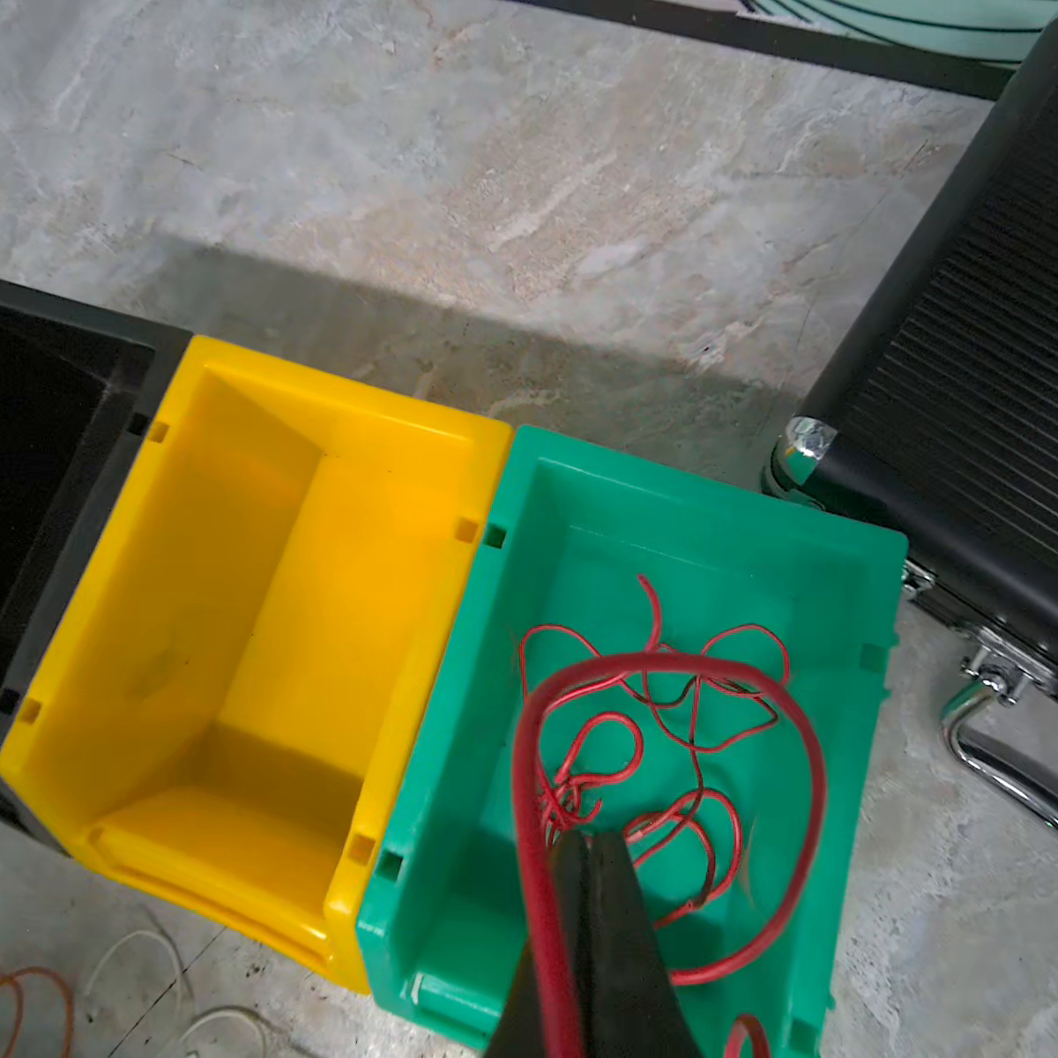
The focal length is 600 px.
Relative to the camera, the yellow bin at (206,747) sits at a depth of 24.7 centimeters.
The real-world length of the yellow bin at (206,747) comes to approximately 18.2 centimeters.
